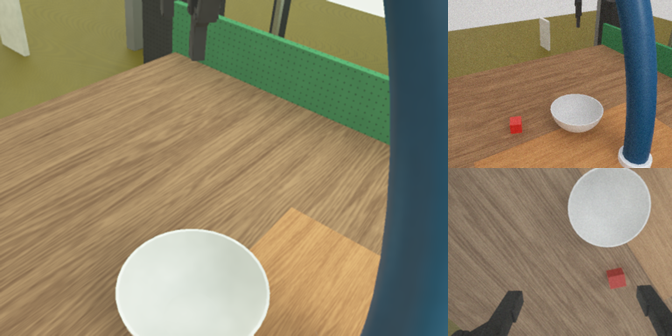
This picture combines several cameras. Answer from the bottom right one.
**Tell me whether the bowl at (609, 205) sits left of the fingers. Reply YES or NO.**
NO.

**Determine whether the block at (616, 278) is within 17 cm of the end-effector fingertips. Reply YES or NO.**
NO.

**What is the forward (approach-axis) distance from the jaw tips to the bowl at (609, 205)? Round it.**
32 cm.

